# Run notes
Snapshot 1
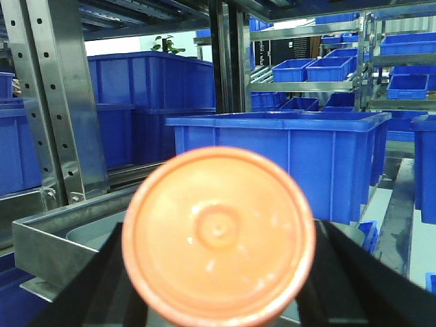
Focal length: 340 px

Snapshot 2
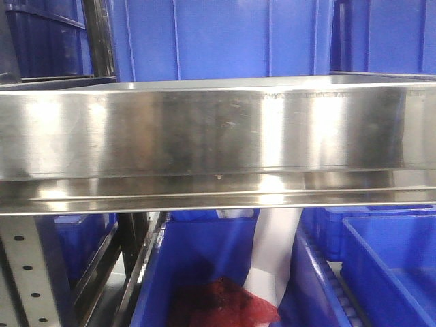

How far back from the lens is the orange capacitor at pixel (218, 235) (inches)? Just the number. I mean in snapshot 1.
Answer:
3.6
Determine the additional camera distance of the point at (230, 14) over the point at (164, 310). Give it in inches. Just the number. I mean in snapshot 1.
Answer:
33.7
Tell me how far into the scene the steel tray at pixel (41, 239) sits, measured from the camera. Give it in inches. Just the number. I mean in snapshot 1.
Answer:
18.1
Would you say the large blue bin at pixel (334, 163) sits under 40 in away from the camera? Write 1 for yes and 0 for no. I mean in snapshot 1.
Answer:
1
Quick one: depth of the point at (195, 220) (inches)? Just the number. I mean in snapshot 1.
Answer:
3.7
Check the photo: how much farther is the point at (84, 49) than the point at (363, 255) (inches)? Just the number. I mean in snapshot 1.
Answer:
18.8
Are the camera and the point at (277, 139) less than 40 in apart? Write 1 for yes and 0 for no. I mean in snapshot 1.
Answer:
1
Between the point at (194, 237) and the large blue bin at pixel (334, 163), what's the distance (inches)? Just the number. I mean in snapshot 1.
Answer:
18.0
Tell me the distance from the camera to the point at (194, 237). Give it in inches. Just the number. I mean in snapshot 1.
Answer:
3.6
